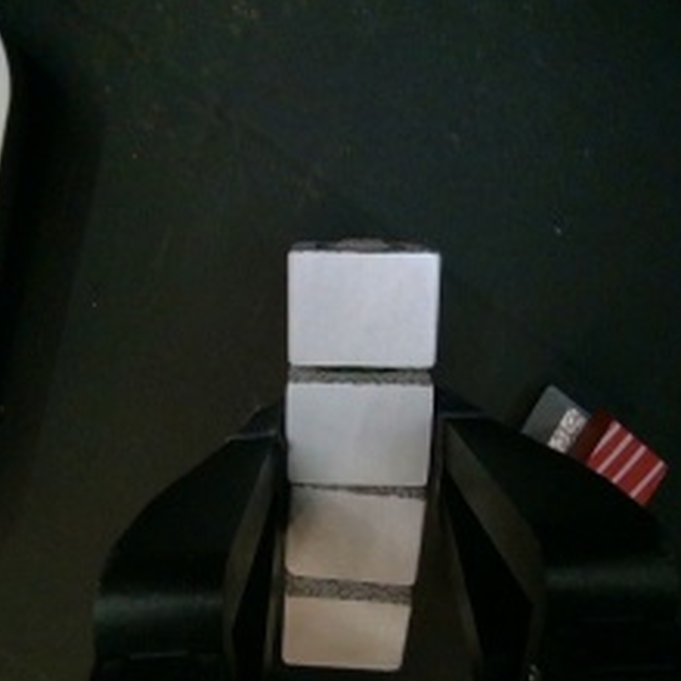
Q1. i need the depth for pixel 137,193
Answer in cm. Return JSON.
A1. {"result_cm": 19.5}

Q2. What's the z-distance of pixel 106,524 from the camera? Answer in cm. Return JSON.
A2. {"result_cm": 21.9}

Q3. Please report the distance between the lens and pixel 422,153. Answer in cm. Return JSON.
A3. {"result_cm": 18.8}

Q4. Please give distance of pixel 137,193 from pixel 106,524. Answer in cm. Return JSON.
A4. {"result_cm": 11.3}

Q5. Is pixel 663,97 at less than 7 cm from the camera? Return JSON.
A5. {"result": false}

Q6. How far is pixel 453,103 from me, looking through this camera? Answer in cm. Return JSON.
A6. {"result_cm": 18.5}

